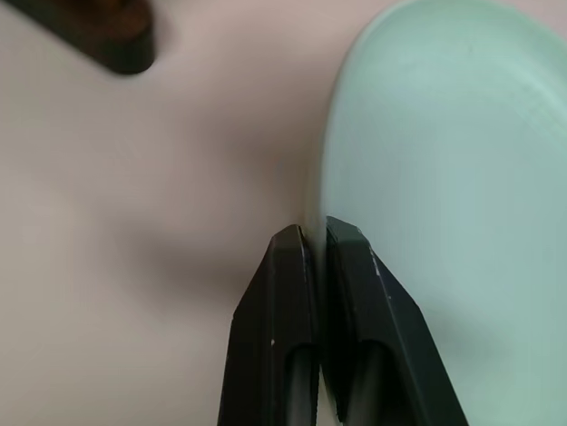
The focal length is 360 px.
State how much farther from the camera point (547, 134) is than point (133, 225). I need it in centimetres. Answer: 5.8 cm.
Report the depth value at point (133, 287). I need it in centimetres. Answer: 10.5 cm.
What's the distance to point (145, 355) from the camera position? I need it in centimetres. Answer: 9.8 cm.
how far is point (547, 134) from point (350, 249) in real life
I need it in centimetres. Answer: 15.3 cm.
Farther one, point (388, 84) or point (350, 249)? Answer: Point (388, 84).
